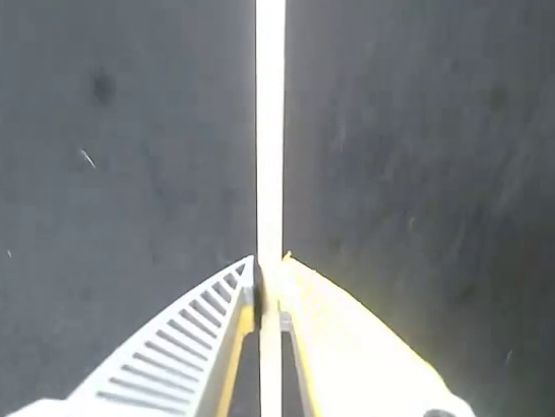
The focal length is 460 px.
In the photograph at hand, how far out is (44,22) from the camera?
347 millimetres

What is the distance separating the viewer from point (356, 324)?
0.107 metres

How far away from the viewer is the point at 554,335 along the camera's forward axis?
28.1 centimetres

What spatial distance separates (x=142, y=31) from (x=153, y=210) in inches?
5.18

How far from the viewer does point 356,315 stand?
111 millimetres

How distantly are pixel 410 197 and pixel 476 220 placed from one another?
43 mm

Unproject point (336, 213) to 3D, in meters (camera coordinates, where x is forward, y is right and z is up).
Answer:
(0.306, 0.040, -0.003)

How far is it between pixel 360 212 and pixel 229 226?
0.088 metres

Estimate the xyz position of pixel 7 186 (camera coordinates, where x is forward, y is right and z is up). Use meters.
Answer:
(0.336, -0.194, 0.016)

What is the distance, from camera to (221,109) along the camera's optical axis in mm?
324

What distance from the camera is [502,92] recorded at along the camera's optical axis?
301 millimetres

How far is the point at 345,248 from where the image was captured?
30.2cm

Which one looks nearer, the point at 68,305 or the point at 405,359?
the point at 405,359

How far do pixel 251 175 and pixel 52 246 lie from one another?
14.8cm

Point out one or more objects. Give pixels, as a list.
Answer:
- gripped chopstick (269, 114)

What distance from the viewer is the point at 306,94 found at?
317 millimetres
